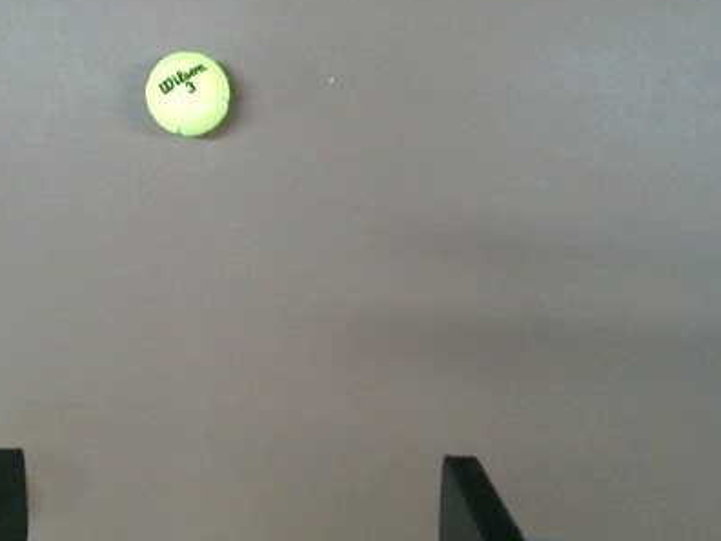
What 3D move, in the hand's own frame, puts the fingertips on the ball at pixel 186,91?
2.5 inches to the left, 5.3 inches up, 15.9 inches forward.
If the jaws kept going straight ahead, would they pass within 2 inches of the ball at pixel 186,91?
Nope.
